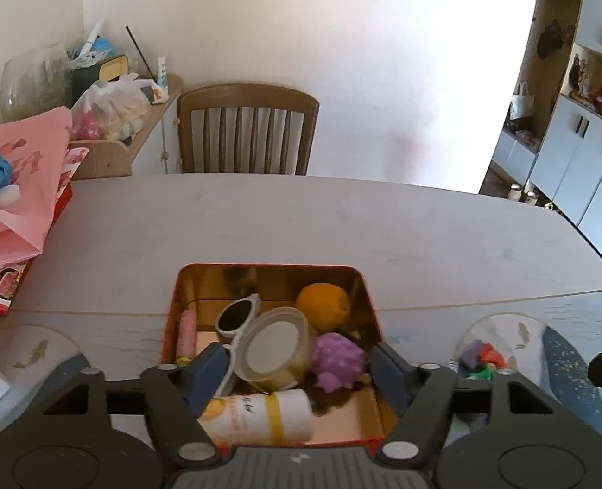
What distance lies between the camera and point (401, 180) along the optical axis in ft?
4.62

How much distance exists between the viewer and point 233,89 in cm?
102.3

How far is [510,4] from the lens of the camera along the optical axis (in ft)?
3.02

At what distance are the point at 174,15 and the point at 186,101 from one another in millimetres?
308

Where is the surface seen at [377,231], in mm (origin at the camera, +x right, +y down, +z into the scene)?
(116, -21, 520)

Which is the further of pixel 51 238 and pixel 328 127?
pixel 328 127

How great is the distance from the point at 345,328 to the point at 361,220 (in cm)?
24.9

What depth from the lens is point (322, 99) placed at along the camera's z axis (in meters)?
1.15

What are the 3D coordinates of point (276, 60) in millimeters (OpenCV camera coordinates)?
(-79, -616, 1045)

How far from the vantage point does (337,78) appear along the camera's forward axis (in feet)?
3.64

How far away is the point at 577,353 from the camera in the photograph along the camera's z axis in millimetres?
361

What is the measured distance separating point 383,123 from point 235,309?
110.4cm

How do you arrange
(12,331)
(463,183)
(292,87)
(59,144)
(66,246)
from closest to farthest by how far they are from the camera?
1. (12,331)
2. (59,144)
3. (66,246)
4. (292,87)
5. (463,183)

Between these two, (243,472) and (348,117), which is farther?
(348,117)

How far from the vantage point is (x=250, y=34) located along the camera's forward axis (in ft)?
3.20

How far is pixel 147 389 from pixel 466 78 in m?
1.44

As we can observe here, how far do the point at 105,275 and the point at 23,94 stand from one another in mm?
479

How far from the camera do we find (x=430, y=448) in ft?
0.19

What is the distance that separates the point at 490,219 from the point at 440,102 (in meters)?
0.80

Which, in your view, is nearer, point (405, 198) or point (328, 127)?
point (405, 198)

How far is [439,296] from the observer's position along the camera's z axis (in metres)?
0.42

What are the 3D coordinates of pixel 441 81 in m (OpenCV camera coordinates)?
(0.532, -0.629, 1.143)

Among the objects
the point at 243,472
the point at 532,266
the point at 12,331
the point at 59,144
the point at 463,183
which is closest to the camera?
the point at 243,472
